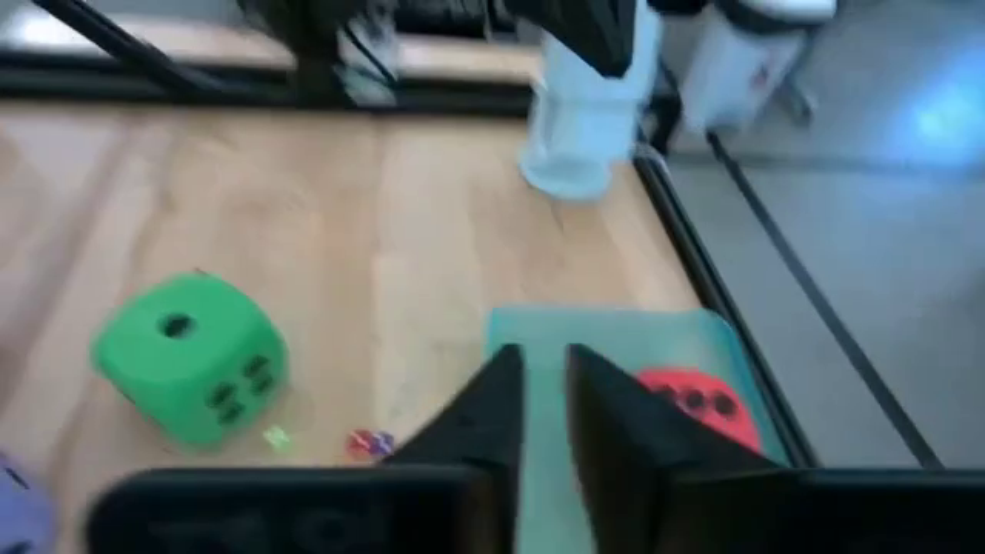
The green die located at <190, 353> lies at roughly 11.1 in from the camera.
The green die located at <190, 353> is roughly 4.1 in across.
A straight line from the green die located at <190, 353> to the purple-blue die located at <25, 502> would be 4.0 in long.
